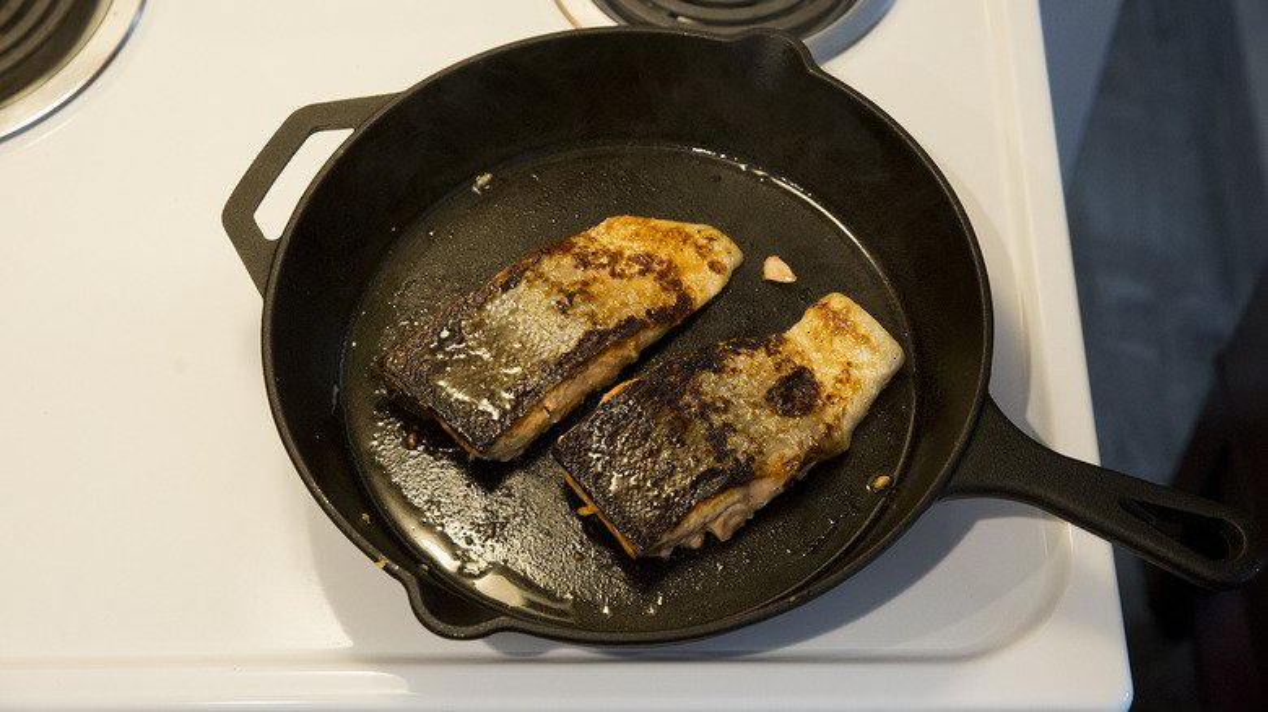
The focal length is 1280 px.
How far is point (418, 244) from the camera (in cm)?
64.0
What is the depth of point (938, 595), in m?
0.546
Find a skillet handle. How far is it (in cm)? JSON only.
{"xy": [1112, 506], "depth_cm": 49.1}
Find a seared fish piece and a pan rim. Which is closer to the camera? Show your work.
Seared fish piece: pixel (555, 327), depth ≈ 59.8 cm
Pan rim: pixel (581, 633), depth ≈ 49.3 cm
Compare the depths: 49.3 < 59.8
Answer: pan rim
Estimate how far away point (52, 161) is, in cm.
65.2
